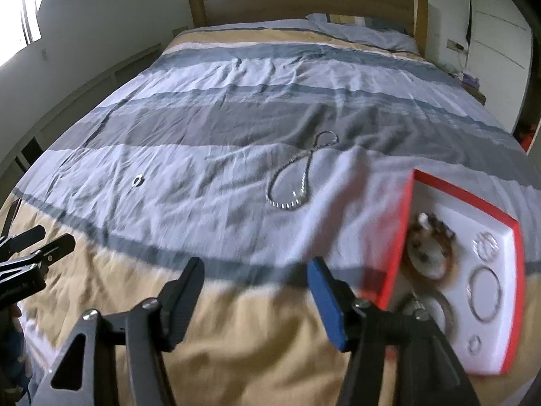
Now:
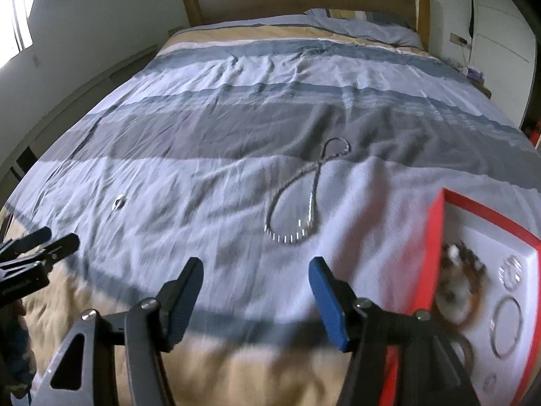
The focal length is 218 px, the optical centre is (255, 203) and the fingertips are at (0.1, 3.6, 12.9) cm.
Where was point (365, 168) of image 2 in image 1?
[350, 155]
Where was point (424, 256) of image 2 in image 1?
[399, 223]
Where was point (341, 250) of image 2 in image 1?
[327, 214]
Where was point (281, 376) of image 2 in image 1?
[281, 307]
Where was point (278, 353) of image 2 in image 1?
[278, 289]
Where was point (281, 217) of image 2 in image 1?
[280, 190]
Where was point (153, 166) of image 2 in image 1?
[169, 151]
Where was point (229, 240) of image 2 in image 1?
[237, 206]
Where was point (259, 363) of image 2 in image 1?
[262, 298]
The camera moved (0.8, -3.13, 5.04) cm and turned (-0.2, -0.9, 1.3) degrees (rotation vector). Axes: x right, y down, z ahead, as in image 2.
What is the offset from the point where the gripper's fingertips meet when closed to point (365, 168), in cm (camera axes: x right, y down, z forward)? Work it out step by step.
Same point in image 1: (350, 155)
Lens distortion: too large to triangulate
Depth ≈ 22.4 cm
Right of the camera ≈ 12.5 cm
Down from the camera ≈ -4.0 cm
Offset = (right, down, depth) − fingertips = (12.5, -4.0, 22.4) − (0.1, 3.6, 12.9) = (12.4, -7.6, 9.5) cm
Would the fingertips close on that exact spot? no
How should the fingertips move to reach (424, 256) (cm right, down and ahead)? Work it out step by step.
Same point in image 1: (399, 223)
Lens distortion: too large to triangulate
Depth ≈ 14.9 cm
Right of the camera ≈ 15.3 cm
Down from the camera ≈ 4.8 cm
Offset = (right, down, depth) − fingertips = (15.3, 4.8, 14.9) − (0.1, 3.6, 12.9) = (15.2, 1.2, 2.0) cm
Would the fingertips close on that exact spot? no
